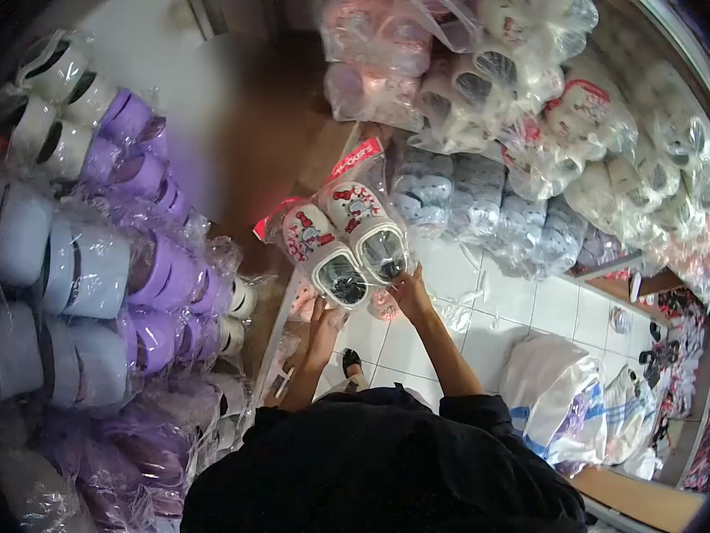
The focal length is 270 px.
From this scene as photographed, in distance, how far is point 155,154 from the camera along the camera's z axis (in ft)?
1.13

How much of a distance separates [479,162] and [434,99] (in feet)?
1.92

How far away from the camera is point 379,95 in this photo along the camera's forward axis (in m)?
0.53

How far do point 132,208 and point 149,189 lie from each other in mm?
49

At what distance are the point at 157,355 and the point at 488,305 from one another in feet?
4.58

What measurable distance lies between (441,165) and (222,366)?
100.7 centimetres

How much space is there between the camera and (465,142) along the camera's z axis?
0.58 meters

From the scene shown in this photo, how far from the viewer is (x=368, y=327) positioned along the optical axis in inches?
50.52

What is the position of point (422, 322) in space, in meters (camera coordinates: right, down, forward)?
(0.119, 0.098, 0.466)

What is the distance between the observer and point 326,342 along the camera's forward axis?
1.489 feet

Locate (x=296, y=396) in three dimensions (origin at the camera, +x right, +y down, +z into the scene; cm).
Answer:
(-9.9, 22.1, 42.1)

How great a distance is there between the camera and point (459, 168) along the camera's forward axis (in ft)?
3.33

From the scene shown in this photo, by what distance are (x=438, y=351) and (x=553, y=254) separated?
91.7 centimetres

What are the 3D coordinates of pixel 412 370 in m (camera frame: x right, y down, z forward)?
(0.270, 0.489, 1.203)

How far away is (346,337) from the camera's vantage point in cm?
127.0

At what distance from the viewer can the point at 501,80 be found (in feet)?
1.22

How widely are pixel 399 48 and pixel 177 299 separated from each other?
0.53 metres

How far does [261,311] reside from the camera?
521mm
